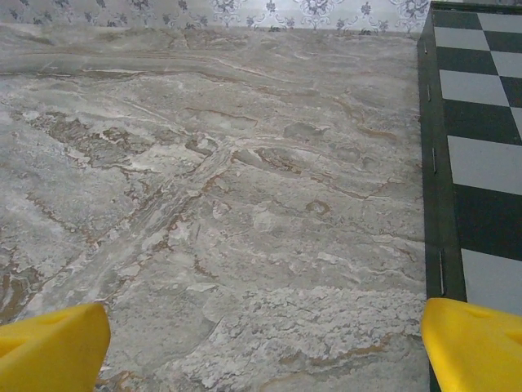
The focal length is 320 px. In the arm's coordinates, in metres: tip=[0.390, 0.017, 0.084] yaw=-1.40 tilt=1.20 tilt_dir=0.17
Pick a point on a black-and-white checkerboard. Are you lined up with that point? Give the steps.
Black-and-white checkerboard: at (479, 45)
Where the gripper would land, going straight down: (269, 378)
Offset right in the picture: about 0.179 m
Offset up in the picture: about 0.226 m
Picture right, in the arm's axes = (cos(yaw), sin(yaw)) = (cos(-1.40), sin(-1.40)) = (0.170, -0.985)
Picture up, in the arm's axes = (-sin(yaw), cos(yaw)) = (0.985, 0.170)
Move = offset right * picture right + offset up * picture up = 0.179 * (0.170, -0.985) + 0.226 * (0.985, 0.170) = (0.253, -0.138) m
New position = tip + move = (0.390, 0.017) + (0.253, -0.138) = (0.643, -0.121) m
Length of the move = sqrt(0.253^2 + (-0.138)^2) = 0.288 m
Lined up (within 0.02 m)? 0.288 >= 0.02, so no
